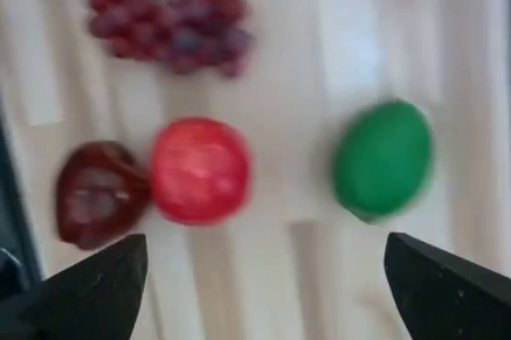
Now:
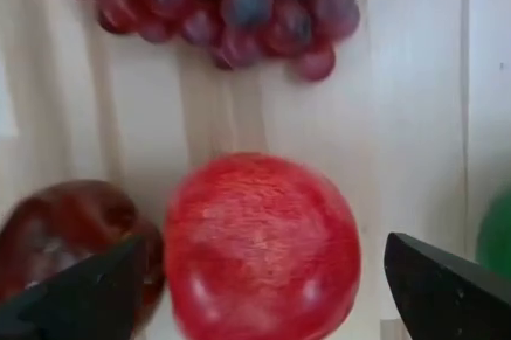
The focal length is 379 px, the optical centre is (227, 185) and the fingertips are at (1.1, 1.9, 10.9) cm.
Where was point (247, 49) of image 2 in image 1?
[188, 63]
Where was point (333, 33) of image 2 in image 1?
[235, 51]
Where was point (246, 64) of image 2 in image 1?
[191, 71]
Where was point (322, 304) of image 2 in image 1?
[230, 191]
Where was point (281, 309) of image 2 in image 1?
[208, 192]
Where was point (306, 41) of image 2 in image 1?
[221, 56]
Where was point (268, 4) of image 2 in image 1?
[196, 38]
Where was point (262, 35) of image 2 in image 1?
[196, 54]
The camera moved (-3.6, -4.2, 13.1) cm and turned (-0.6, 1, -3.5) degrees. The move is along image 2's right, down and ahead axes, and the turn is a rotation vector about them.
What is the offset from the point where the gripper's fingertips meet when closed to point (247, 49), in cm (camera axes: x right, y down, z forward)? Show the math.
Match in image 1: (188, 63)
Lens distortion: small
Without the rotation = (188, 63) rotated by (0.6, -1, 3.5) degrees = (189, 56)
Shift in x = 189 - 247 = -58 px
Pixels from centre = 189 - 227 = -38 px
Depth = (focal length × move right - pixels from centre × move ahead) / shift = (379 × (-3.6) - (-38) × 13.1) / (-58) = (-1364.4 - (-497.8)) / (-58) = -866.6 / (-58) = 14.9 cm
Right of the camera = (x - centre x) × depth / focal length = (247 - 227) × 14.9 / 379 = 0.8 cm
Down from the camera = (y - centre y) × depth / focal length = (49 - 185) × 14.9 / 379 = -5.3 cm
Offset = (right, down, depth) - fingertips = (0.8, -5.3, 14.9) - (1.1, 1.9, 10.9) = (-0.3, -7.2, 4.0) cm
Between the fingers? no
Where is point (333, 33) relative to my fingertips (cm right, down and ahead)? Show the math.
Match in image 1: (235, 51)
Lens distortion: small
Without the rotation = (235, 51) rotated by (0.6, -1, 3.5) degrees = (237, 47)
Shift in x = 237 - 333 = -96 px
Pixels from centre = 237 - 227 = 10 px
Depth = (focal length × move right - pixels from centre × move ahead) / shift = (379 × (-3.6) - 10 × 13.1) / (-96) = (-1364.4 - 131) / (-96) = -1495.4 / (-96) = 15.6 cm
Right of the camera = (x - centre x) × depth / focal length = (333 - 227) × 15.6 / 379 = 4.4 cm
Down from the camera = (y - centre y) × depth / focal length = (33 - 185) × 15.6 / 379 = -6.3 cm
Offset = (right, down, depth) - fingertips = (4.4, -6.3, 15.6) - (1.1, 1.9, 10.9) = (3.3, -8.2, 4.7) cm
Between the fingers? no
